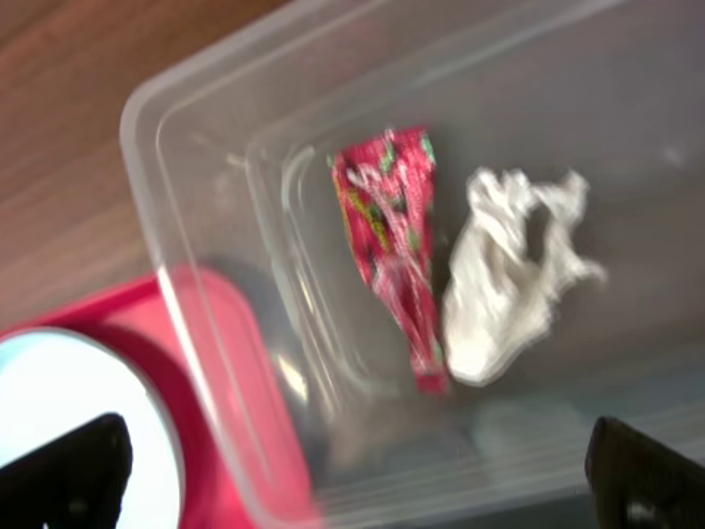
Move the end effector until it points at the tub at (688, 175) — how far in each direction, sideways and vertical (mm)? 157 millimeters right, 15 millimeters up
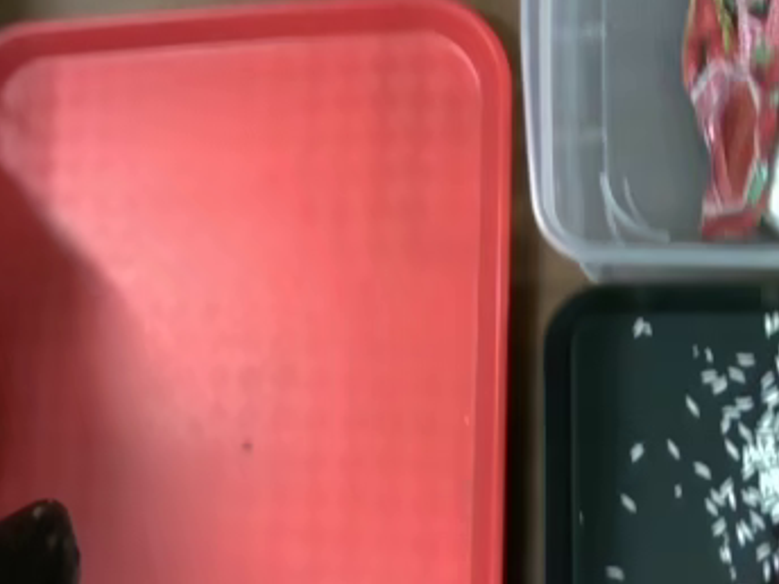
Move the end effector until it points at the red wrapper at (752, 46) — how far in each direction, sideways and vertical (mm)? 130 millimeters right, 31 millimeters up
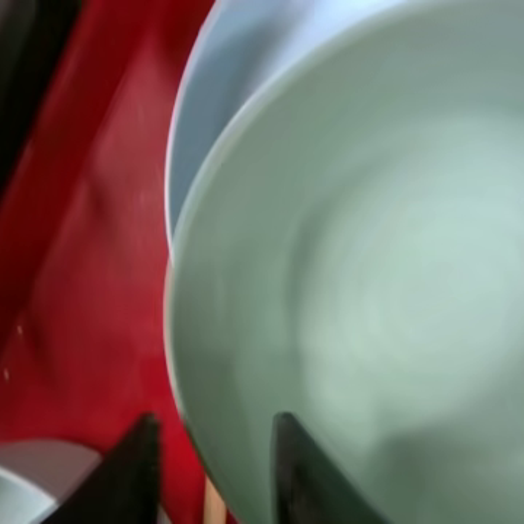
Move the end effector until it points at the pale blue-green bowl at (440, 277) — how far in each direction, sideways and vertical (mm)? 58 millimeters right, 17 millimeters up
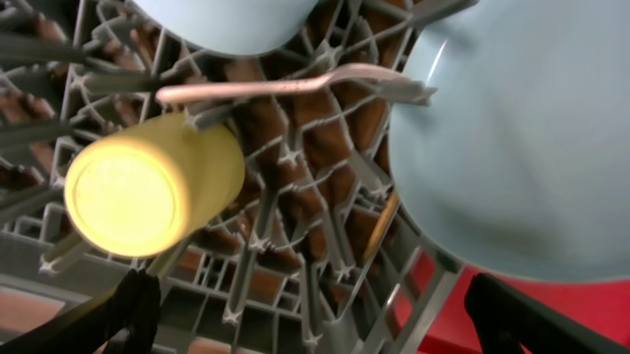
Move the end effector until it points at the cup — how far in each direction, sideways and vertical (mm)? 71 millimeters left, 9 millimeters up
